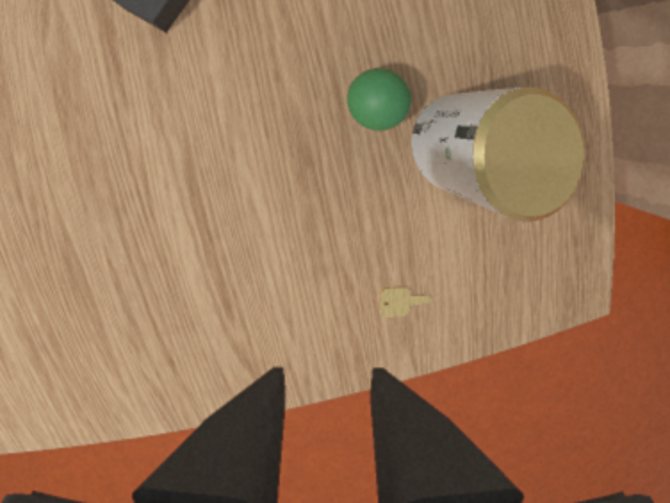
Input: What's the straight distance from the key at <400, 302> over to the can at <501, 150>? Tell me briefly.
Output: Somewhere around 167 mm.
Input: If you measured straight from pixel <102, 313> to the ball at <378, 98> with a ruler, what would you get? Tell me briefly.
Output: roughly 261 mm
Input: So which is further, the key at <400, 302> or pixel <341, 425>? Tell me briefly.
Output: Pixel <341, 425> sits farther back.
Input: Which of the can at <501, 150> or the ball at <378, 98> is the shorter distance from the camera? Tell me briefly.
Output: The can sits closer.
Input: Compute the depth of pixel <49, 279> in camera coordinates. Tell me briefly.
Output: The camera is 297 mm from pixel <49, 279>.
